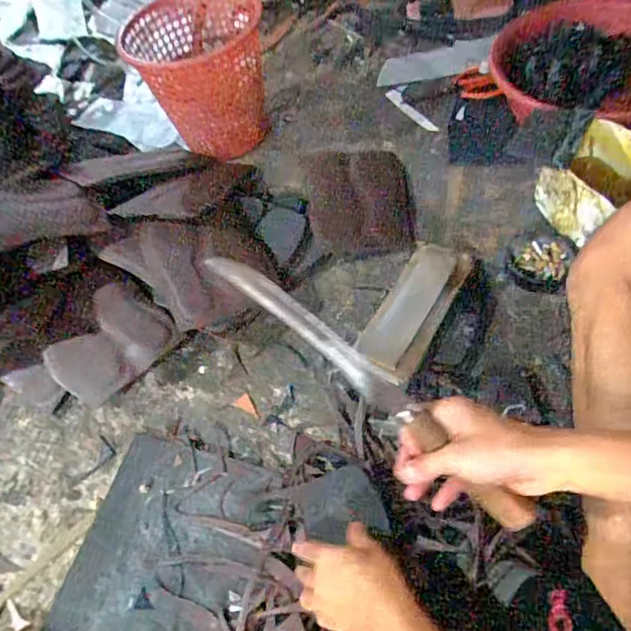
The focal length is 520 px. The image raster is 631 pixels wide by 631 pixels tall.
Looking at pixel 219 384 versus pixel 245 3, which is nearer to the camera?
pixel 219 384

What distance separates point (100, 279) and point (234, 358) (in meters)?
0.255

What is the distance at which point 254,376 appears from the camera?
757 mm

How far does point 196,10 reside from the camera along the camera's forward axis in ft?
3.254

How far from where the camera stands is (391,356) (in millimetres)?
682

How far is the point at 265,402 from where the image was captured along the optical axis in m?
0.734

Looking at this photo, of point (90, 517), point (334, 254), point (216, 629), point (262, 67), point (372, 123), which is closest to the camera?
point (216, 629)

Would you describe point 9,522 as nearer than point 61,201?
Yes

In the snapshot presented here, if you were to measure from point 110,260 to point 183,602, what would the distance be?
50.6 cm

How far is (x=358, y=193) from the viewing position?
0.875 m

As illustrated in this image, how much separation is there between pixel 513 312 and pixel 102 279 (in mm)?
624

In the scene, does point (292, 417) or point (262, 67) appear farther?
point (262, 67)

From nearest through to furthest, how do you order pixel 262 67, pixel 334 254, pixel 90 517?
pixel 90 517
pixel 334 254
pixel 262 67

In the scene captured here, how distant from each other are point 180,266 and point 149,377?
17.4 centimetres

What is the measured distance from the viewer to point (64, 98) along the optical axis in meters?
1.289

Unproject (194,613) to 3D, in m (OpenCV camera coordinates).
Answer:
(-0.137, 0.337, 0.591)

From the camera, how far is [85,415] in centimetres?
76.8

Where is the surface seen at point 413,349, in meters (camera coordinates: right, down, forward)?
(0.131, 0.045, 0.693)

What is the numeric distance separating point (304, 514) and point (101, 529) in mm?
270

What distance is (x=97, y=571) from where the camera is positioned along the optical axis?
643 mm

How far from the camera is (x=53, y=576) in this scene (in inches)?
25.82

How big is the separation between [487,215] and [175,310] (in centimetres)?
51.7

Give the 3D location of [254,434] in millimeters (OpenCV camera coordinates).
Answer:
(-84, 162, 712)
